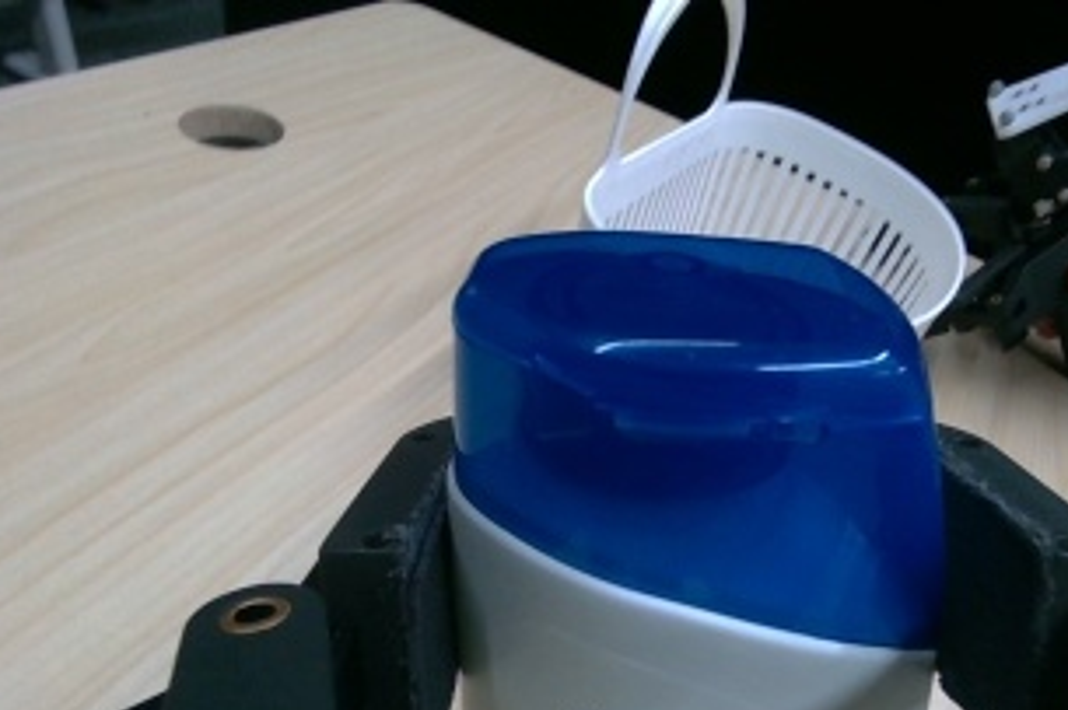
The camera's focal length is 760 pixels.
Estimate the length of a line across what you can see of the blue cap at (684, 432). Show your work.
Physical size ≈ 4.8 cm
Edges: (458, 415), (933, 452)
Apparent size = √((933 - 458)² + (452 - 415)²) = 476 px
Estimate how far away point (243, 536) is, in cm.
23.2
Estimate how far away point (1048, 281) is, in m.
0.353
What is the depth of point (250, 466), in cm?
25.0
